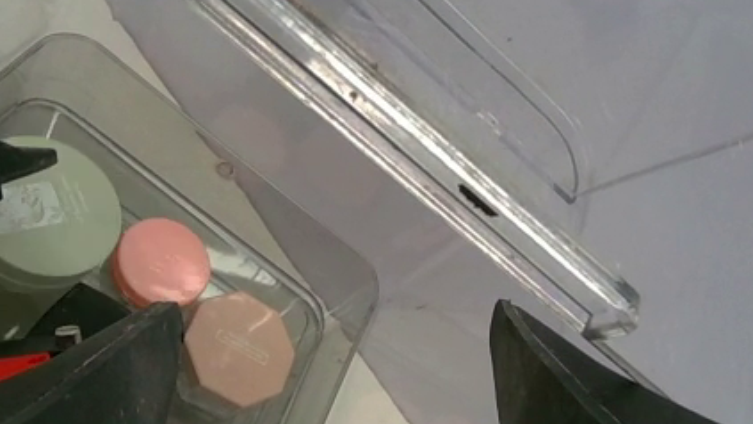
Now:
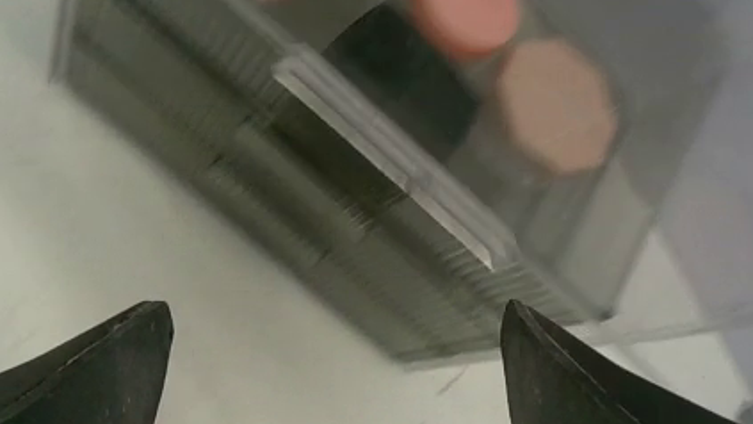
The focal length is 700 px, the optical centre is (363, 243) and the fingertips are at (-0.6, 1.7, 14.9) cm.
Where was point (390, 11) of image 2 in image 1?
[87, 287]
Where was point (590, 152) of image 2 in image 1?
[271, 382]
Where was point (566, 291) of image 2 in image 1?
out of view
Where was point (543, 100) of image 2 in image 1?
[225, 346]
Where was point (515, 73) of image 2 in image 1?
[196, 329]
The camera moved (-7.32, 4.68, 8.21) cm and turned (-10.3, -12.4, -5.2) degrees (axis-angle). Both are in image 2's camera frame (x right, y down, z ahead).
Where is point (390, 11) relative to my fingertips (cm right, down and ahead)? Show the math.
Same point in image 1: (87, 287)
Lens distortion: small
Without the rotation = (87, 287) rotated by (10.3, 12.4, 5.2) degrees = (252, 144)
Shift in x = 252 - 390 = -138 px
Pixels from centre = 252 - 363 = -111 px
Depth = (focal length * move right - pixels from centre * move ahead) / shift = (700 * (-7.32) - (-111) * 8.21) / (-138) = (-5124 - (-911.31)) / (-138) = -4212.69 / (-138) = 30.5 cm
Right of the camera = (x - centre x) * depth / focal length = (390 - 363) * 30.5 / 700 = 1.2 cm
Down from the camera = (y - centre y) * depth / focal length = (11 - 243) * 30.5 / 700 = -10.1 cm
From the fingertips = (right, down, depth) - fingertips = (1.2, -10.1, 30.5) - (-0.6, 1.7, 14.9) = (1.8, -11.8, 15.6) cm
Between the fingers? no
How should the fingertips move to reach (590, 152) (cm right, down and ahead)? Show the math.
Same point in image 1: (271, 382)
Lens distortion: small
Without the rotation = (271, 382) rotated by (10.3, 12.4, 5.2) degrees = (417, 252)
Shift in x = 417 - 590 = -173 px
Pixels from centre = 417 - 363 = 54 px
Depth = (focal length * move right - pixels from centre * move ahead) / shift = (700 * (-7.32) - 54 * 8.21) / (-173) = (-5124 - 443.34) / (-173) = -5567.34 / (-173) = 32.2 cm
Right of the camera = (x - centre x) * depth / focal length = (590 - 363) * 32.2 / 700 = 10.4 cm
Down from the camera = (y - centre y) * depth / focal length = (152 - 243) * 32.2 / 700 = -4.2 cm
From the fingertips = (right, down, depth) - fingertips = (10.4, -4.2, 32.2) - (-0.6, 1.7, 14.9) = (11.0, -5.9, 17.3) cm
Between the fingers? no
